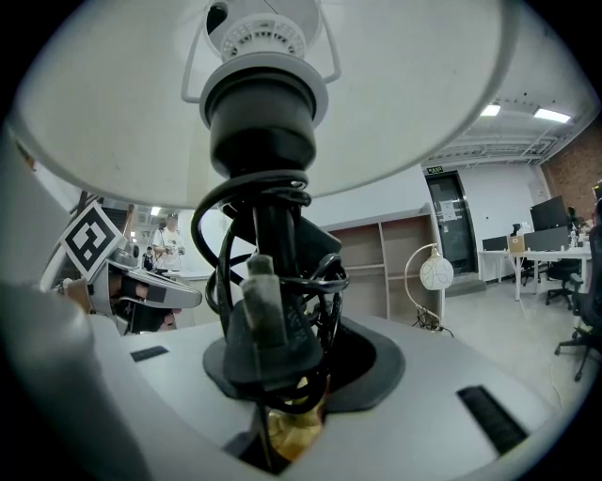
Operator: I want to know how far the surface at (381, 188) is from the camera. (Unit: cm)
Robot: Around 77.6 cm
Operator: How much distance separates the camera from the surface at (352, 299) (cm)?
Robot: Around 80.5 cm
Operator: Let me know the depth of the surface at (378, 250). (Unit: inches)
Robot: Around 29.6 in
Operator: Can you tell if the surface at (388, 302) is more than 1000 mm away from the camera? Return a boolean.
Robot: False
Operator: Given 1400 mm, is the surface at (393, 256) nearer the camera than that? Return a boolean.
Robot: True
